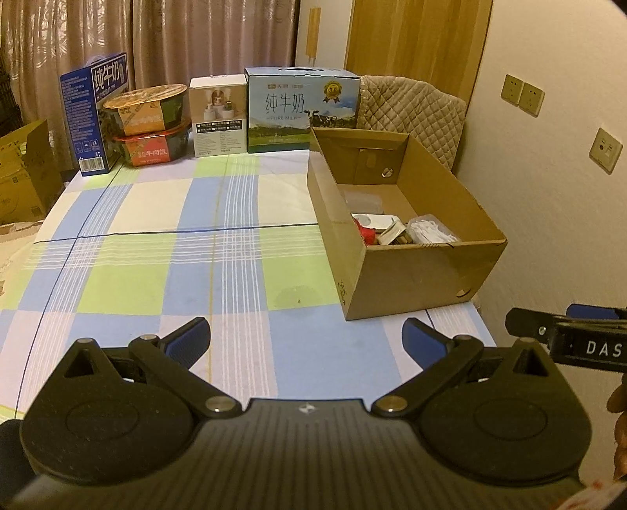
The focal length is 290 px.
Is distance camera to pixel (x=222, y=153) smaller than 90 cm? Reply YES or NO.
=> YES
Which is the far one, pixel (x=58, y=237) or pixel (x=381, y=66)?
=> pixel (x=381, y=66)
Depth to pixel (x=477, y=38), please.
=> about 67.2 cm
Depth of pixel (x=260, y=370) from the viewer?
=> about 31.1 cm
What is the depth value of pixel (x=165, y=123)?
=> about 55.7 cm
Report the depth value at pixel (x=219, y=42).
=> about 119.3 cm
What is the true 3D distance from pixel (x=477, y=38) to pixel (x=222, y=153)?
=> about 92.4 cm
